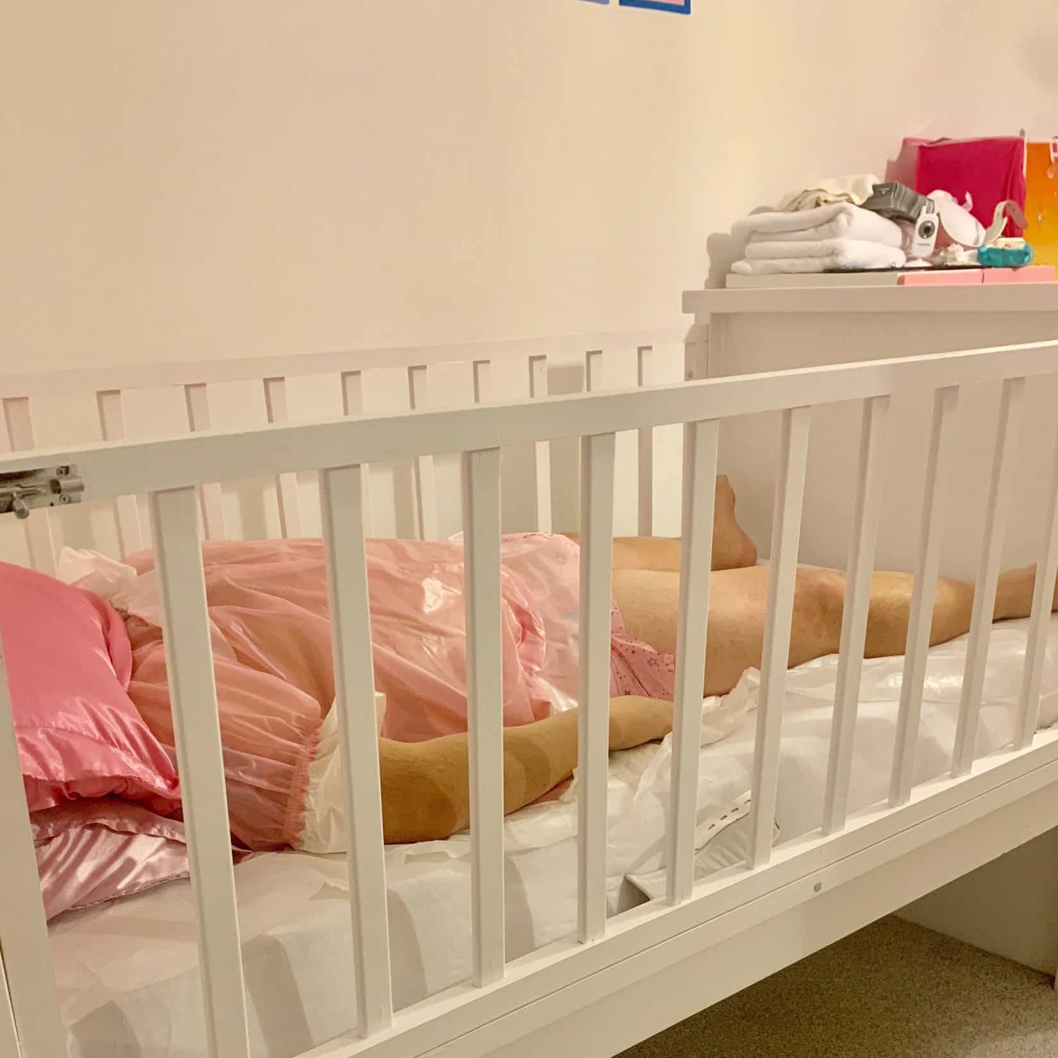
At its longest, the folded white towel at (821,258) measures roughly 35 centimetres.
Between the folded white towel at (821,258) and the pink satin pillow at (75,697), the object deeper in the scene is the folded white towel.
